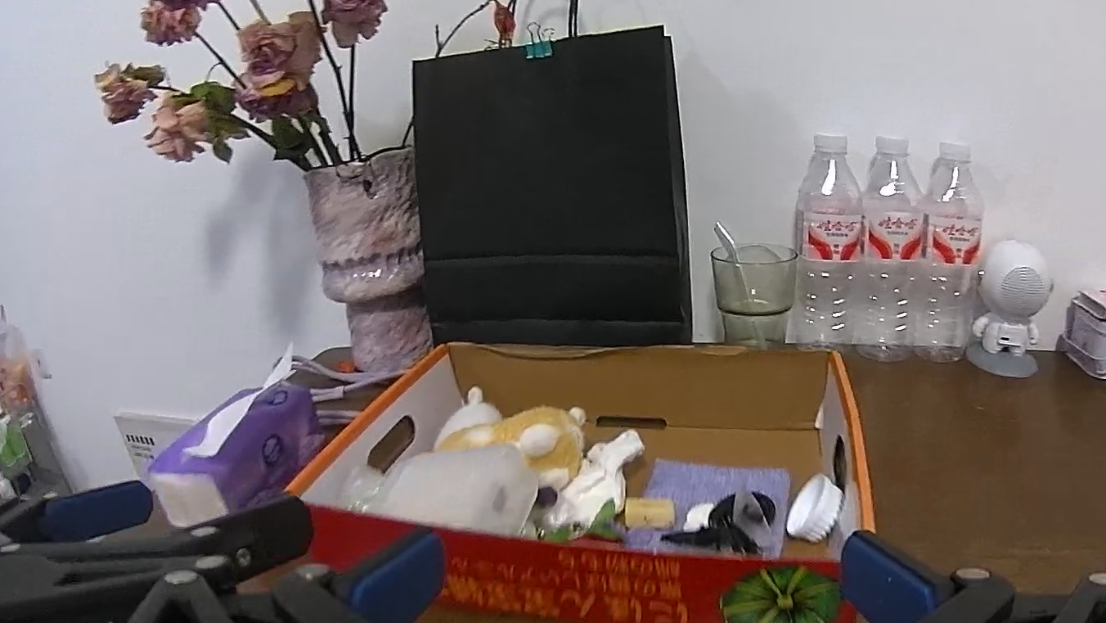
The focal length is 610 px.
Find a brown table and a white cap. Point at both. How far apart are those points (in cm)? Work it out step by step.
Brown table: pixel (1052, 497), depth: about 37.3 cm
White cap: pixel (815, 509), depth: about 34.6 cm
Gap in the image plane: about 20.2 cm
Depth gap = 37.3 - 34.6 = 2.7 cm
Straight-line distance = sqrt(gap in the image plane^2 + depth gap^2) = sqrt(20.2^2 + 2.7^2) = 20.4 cm
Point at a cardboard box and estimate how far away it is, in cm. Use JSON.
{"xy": [610, 587], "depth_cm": 28.6}
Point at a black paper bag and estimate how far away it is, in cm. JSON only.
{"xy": [553, 194], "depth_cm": 52.0}
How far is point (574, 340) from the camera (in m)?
0.573
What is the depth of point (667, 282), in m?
0.529
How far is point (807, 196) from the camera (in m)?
0.551
